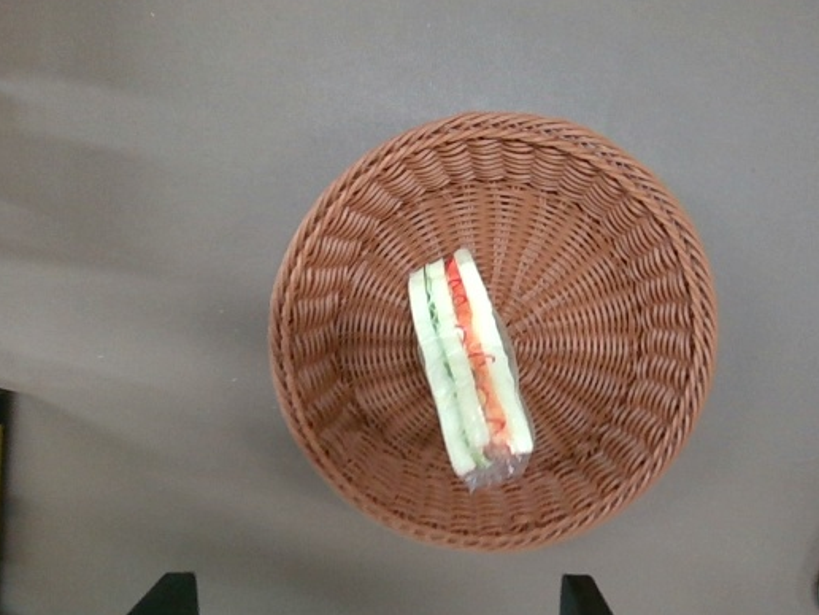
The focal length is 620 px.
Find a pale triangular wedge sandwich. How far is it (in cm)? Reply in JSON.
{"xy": [470, 366], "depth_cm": 37.0}
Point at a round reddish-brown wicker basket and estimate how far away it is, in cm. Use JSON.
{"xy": [624, 280], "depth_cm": 43.2}
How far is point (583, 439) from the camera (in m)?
0.464
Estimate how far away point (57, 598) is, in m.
0.527
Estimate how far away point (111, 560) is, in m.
0.516
